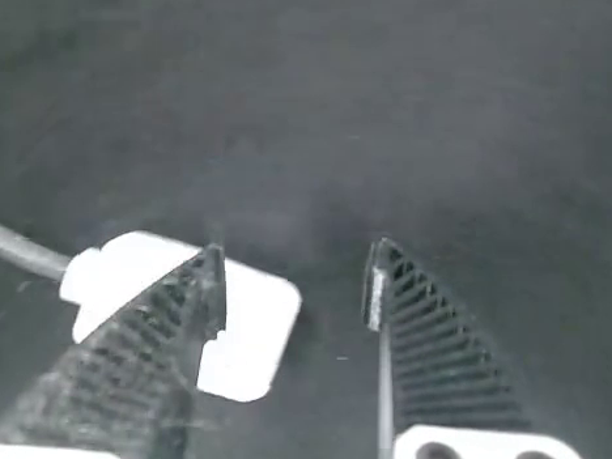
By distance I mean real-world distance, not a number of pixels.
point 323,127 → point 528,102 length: 5.9 centimetres
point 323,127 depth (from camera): 16.4 centimetres
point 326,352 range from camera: 16.6 centimetres
